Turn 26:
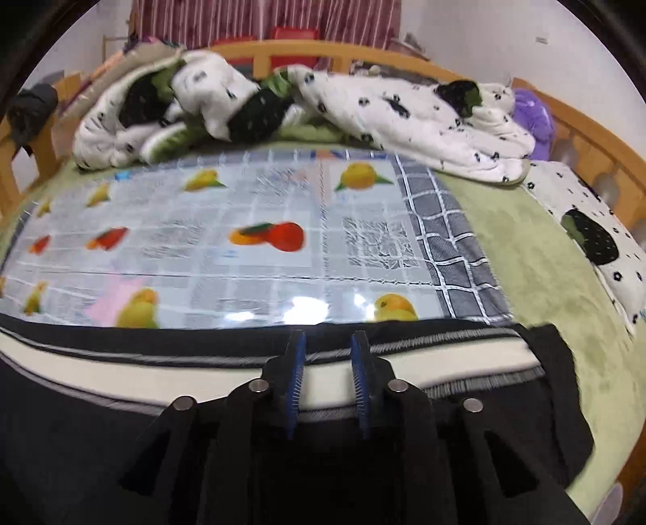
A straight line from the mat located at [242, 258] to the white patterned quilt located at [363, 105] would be 16.3 in long.
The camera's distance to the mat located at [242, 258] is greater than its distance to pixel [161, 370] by 4.3 in.
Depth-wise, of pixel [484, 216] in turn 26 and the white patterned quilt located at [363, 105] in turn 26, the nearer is pixel [484, 216] in turn 26.
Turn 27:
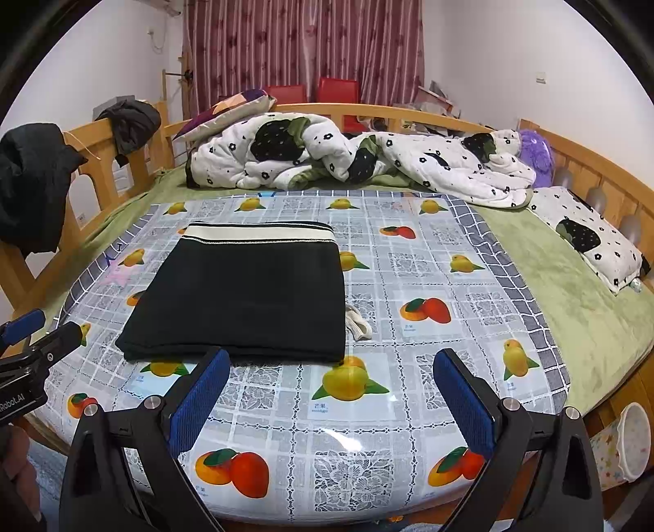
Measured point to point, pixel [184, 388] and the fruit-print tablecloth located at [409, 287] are 15.2 in apart.
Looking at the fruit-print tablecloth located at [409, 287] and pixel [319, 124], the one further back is pixel [319, 124].
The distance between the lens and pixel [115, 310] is 13.5 in.
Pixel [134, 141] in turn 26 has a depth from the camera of 13.8 in.
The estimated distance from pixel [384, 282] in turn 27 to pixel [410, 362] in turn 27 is 6.2 in.
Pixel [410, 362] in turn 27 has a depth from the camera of 11.7 in.
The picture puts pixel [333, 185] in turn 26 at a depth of 13.2 in.
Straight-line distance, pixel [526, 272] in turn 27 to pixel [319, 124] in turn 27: 27.2 in.
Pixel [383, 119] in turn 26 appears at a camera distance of 16.7 in.
